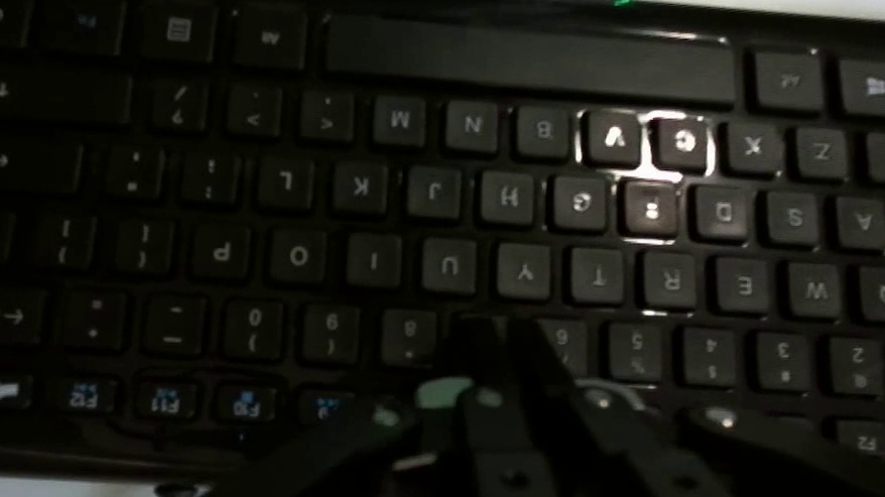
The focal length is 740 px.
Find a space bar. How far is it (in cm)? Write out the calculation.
Location: (657, 70)
Edge pixels: (327, 45), (732, 74)
Size in pixels = sqrt((732 - 327)^2 + (74 - 45)^2) = 406 px
Physical size: about 10.9 cm
Distance = focal length * physical size / size in pixels = 740 * 10.9 / 406 = 19.9 cm
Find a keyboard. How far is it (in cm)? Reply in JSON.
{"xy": [128, 199], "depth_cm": 18.5}
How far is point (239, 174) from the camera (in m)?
0.19
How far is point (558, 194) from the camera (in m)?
0.19
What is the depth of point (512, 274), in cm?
18.6
